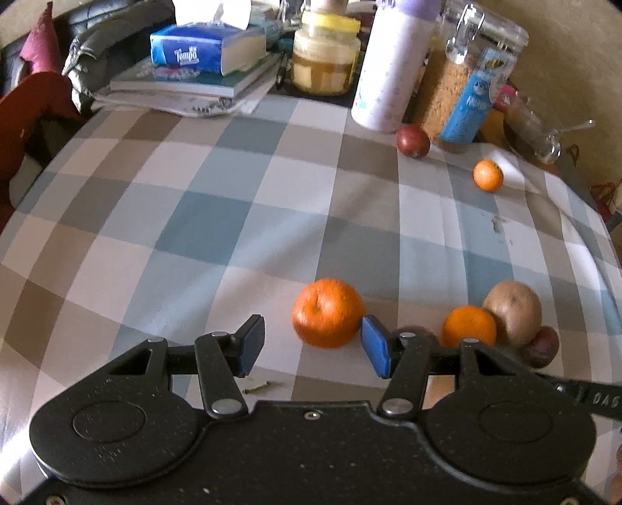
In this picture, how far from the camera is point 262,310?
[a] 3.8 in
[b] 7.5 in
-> b
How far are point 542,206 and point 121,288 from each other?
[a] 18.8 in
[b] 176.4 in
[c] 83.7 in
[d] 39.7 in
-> a
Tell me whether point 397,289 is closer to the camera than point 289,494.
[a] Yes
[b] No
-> b
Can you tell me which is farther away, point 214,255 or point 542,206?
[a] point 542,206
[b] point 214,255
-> a
